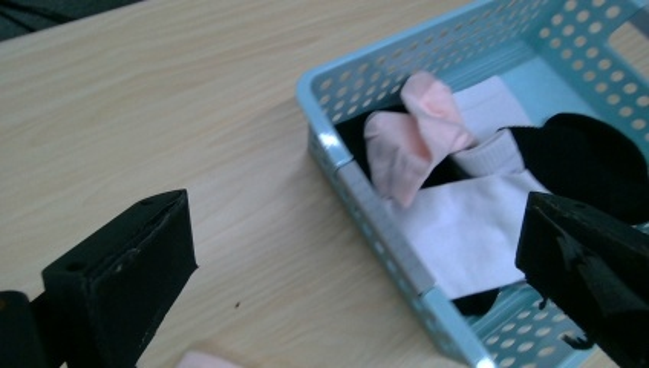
Please compare the point at (323,57) and the point at (478,147) and say which is nearer to the camera.
The point at (478,147).

I'd like the distance from the camera to the black sock at (590,161). Use millimetres.
254 millimeters.

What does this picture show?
A light blue plastic basket holding pink, white and black socks sits on a light wooden surface, with black gripper fingers at the edges of the view.

Are the camera and the white sock at (467,230) more than 100 millimeters apart? Answer yes or no.
Yes.

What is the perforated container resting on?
It is resting on a light wood-grain surface.

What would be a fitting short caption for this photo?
Socks in a blue basket

The pink sock at (417,134) — depth? Use millimetres.
236 millimeters.

